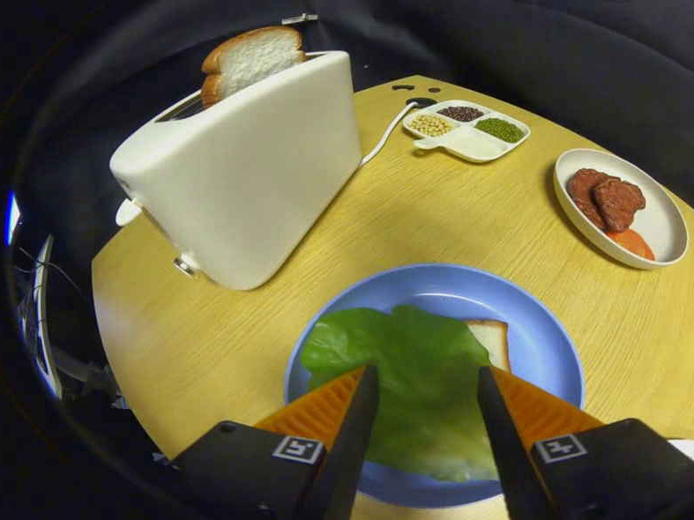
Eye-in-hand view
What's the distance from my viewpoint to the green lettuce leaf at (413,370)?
0.149 meters
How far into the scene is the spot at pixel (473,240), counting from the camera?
0.241 meters
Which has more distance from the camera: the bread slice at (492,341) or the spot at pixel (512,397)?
the bread slice at (492,341)
